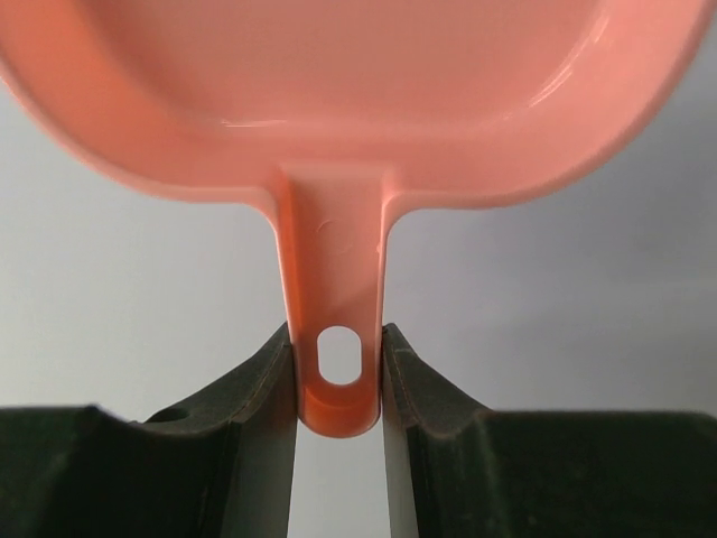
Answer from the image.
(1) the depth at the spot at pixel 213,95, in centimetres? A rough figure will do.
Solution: 11 centimetres
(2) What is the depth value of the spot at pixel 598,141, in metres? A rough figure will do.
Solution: 0.09 metres
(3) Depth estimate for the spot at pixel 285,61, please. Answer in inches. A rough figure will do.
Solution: 4 inches
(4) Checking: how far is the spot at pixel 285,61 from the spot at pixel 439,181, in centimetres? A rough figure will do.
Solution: 5 centimetres
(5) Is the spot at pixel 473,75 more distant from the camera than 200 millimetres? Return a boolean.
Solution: false
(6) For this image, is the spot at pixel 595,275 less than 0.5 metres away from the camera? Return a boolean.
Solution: true
